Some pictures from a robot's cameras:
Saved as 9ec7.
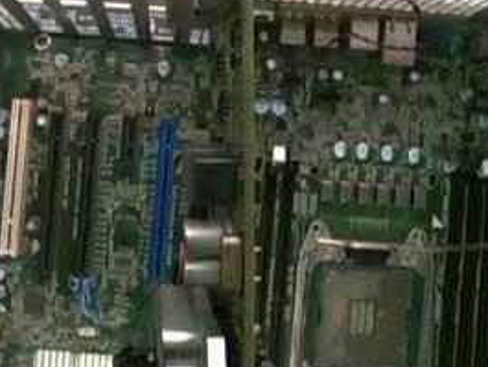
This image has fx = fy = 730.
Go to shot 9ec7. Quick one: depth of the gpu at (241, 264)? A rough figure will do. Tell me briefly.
Its depth is about 0.13 meters.
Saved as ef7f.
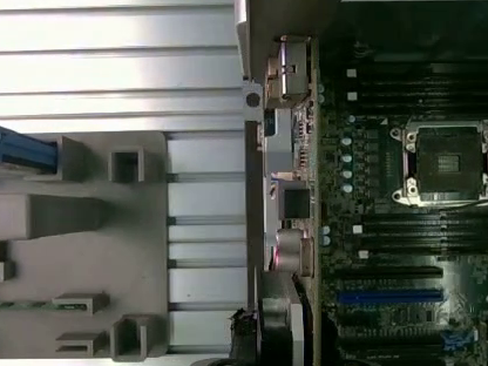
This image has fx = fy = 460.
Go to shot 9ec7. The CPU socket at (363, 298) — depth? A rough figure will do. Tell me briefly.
About 0.42 meters.
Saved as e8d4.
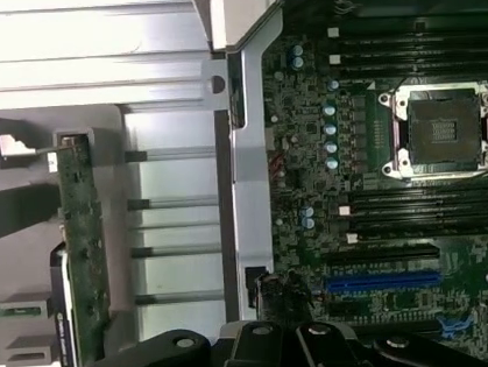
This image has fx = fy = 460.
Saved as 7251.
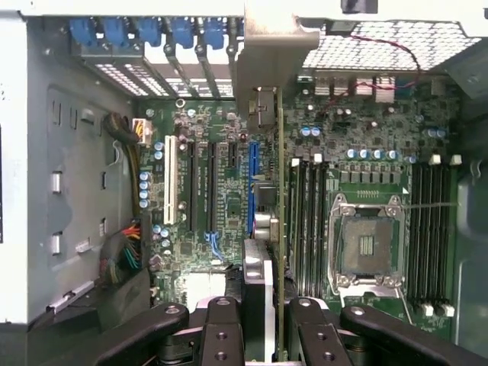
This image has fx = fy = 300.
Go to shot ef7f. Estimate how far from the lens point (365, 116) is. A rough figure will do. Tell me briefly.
The depth is 0.41 meters.
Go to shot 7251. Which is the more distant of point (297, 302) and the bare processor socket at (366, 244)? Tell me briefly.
the bare processor socket at (366, 244)
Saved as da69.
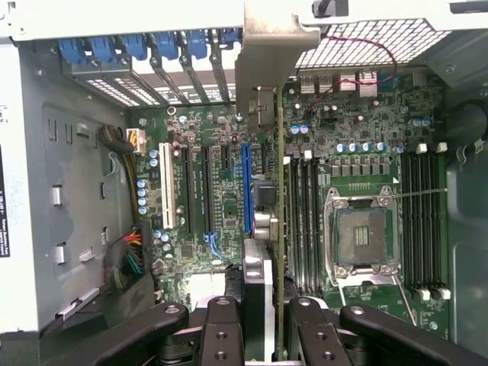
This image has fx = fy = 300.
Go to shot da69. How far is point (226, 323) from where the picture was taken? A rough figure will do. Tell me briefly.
The depth is 0.09 meters.
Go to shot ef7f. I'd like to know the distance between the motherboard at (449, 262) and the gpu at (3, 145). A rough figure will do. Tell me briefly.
It's about 0.37 meters.
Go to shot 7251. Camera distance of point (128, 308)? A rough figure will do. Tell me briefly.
Its depth is about 0.24 meters.
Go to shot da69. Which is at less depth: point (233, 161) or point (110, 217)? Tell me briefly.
The closer one is point (110, 217).
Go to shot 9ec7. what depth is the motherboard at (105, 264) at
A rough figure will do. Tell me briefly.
I'd estimate 0.40 meters.
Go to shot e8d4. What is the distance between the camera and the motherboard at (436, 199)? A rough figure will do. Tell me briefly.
That's 0.36 meters.
